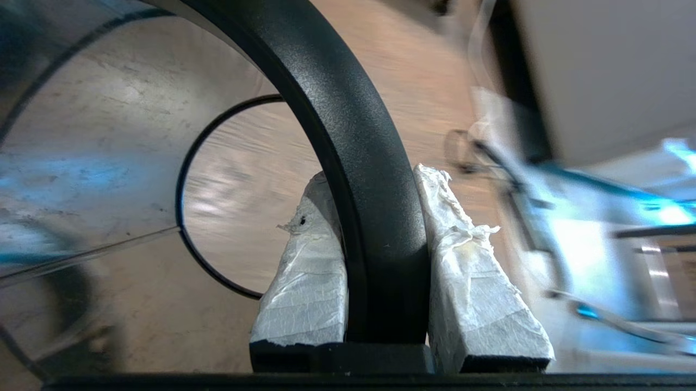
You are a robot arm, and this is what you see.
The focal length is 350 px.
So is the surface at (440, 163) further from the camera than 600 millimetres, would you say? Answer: yes
